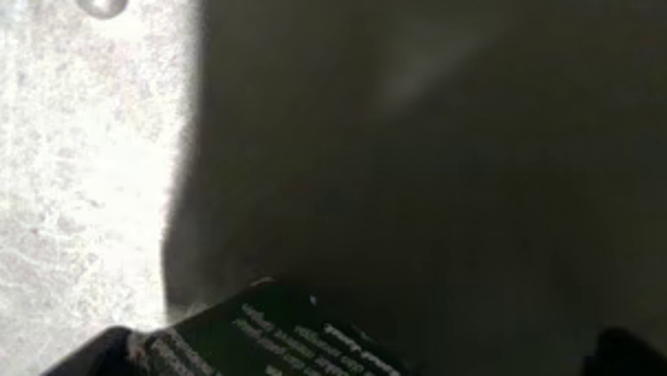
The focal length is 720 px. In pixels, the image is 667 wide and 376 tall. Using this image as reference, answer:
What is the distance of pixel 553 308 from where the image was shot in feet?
0.32

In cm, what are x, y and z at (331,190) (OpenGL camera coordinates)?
(0.0, 0.0, -9.6)

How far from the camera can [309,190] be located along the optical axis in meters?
0.10

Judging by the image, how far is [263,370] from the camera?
0.08 meters

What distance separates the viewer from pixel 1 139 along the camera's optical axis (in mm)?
99

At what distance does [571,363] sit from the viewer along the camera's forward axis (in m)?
0.10

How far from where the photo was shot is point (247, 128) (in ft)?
0.31

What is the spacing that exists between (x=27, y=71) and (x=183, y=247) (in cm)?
3.2

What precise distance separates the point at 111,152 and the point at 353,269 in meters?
0.04

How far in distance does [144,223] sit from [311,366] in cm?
3.4

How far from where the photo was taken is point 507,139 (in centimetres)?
8.9

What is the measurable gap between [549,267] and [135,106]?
0.193ft

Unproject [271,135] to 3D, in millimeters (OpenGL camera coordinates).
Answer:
(-8, 7, -93)

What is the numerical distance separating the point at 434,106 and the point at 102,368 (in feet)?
0.17

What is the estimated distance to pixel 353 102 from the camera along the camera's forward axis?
9.0 centimetres

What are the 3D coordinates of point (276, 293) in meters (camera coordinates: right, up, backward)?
(-0.007, -0.013, -0.095)

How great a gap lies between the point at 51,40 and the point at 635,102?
0.241 feet

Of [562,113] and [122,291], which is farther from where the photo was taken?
[122,291]

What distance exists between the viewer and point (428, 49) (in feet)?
0.28
